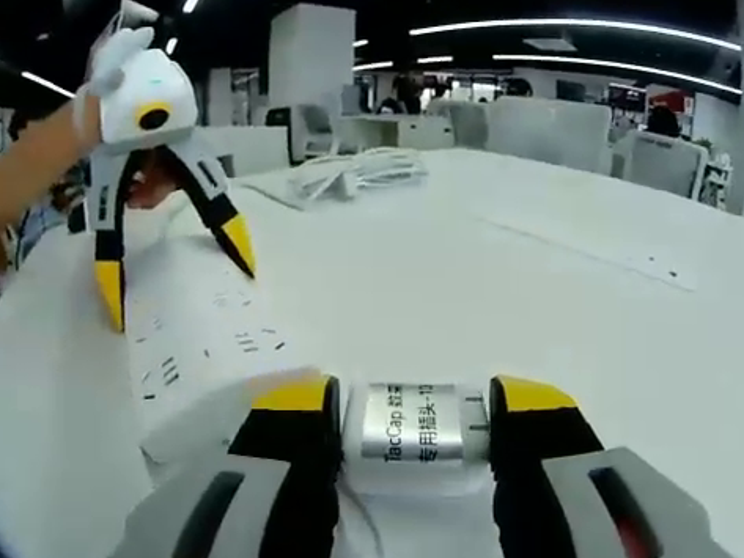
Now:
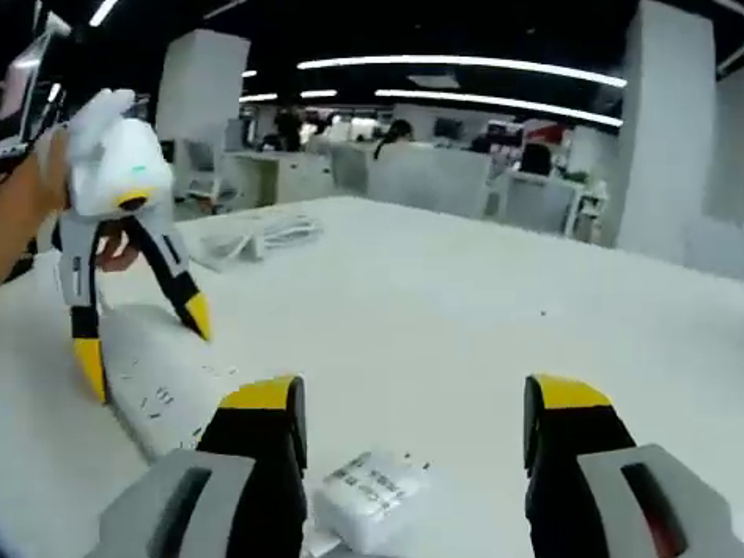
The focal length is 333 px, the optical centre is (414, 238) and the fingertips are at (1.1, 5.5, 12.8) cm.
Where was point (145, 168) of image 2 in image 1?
[162, 82]
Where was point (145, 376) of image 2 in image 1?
[169, 306]
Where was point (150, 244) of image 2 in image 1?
[182, 169]
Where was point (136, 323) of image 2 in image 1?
[177, 251]
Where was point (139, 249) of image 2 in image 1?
[174, 177]
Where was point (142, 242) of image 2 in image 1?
[175, 169]
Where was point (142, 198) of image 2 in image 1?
[161, 112]
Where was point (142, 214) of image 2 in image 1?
[175, 140]
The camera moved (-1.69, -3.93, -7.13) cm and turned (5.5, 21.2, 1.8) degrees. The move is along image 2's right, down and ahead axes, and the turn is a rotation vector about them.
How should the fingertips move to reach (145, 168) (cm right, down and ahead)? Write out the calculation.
Same point in image 1: (162, 82)
Lens distortion: too large to triangulate
Estimated depth ≈ 15.7 cm
Right of the camera ≈ -17.1 cm
Down from the camera ≈ -4.4 cm
From the fingertips = (right, down, depth) - fingertips = (-17.1, -4.4, 15.7) - (1.1, 5.5, 12.8) = (-18.2, -9.9, 2.9) cm
If I closed now, would that point be between the fingertips? no
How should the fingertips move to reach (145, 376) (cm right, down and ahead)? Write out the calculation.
Same point in image 1: (169, 306)
Lens distortion: significant, but it mostly cancels in the depth
Without the rotation = (169, 306) rotated by (-5.5, -21.2, -1.8) degrees = (-122, 400)
Shift in x = -122 - 145 = -267 px
Pixels from centre = -122 - 414 = -536 px
Depth = (focal length × move right - pixels from centre × move ahead) / shift = (333 × (-1.69) - (-536) × (-7.13)) / (-267) = (-562.77 - 3821.68) / (-267) = -4384.45 / (-267) = 16.4 cm
Right of the camera ≈ -19.2 cm
Down from the camera ≈ 9.9 cm
From the fingertips = (right, down, depth) - fingertips = (-19.2, 9.9, 16.4) - (1.1, 5.5, 12.8) = (-20.3, 4.4, 3.6) cm
If I closed now, would that point be between the fingertips? no
